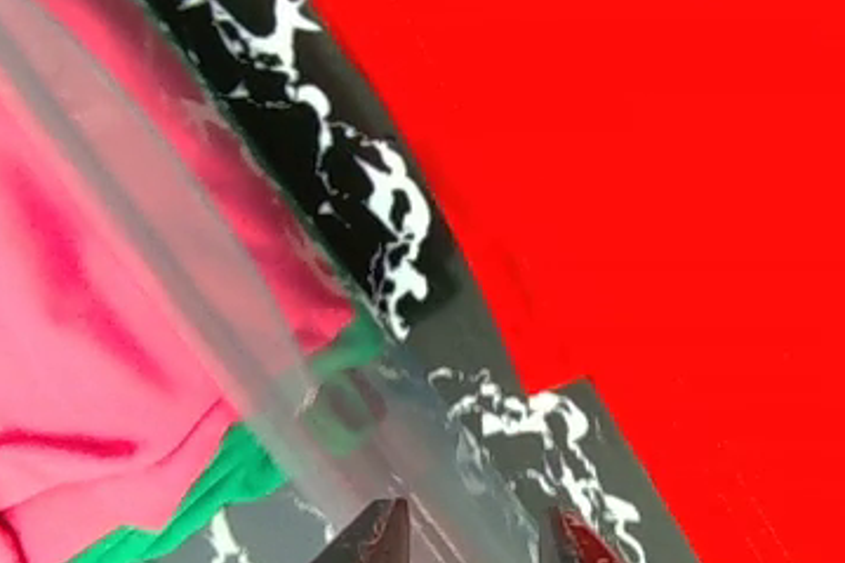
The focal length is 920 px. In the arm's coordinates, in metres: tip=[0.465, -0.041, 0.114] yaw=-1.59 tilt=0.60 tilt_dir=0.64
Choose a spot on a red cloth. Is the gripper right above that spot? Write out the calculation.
Red cloth: pixel (824, 144)
Going straight down, the gripper lands at: (628, 349)
Error right in the picture: about 0.040 m
Error up in the picture: about 0.053 m
Picture right, in the arm's axes = (cos(yaw), sin(yaw)) = (cos(-1.59), sin(-1.59)) = (-0.019, -1.000)
Picture up, in the arm's axes = (-sin(yaw), cos(yaw)) = (1.000, -0.019)
Move = error right * picture right + error up * picture up = 0.040 * (-0.019, -1.000) + 0.053 * (1.000, -0.019) = (0.052, -0.041) m
New position = tip + move = (0.465, -0.041) + (0.052, -0.041) = (0.517, -0.082) m
Length of the move = sqrt(0.052^2 + (-0.041)^2) = 0.066 m
Lined up (within 0.02 m)? 0.066 >= 0.02, so no
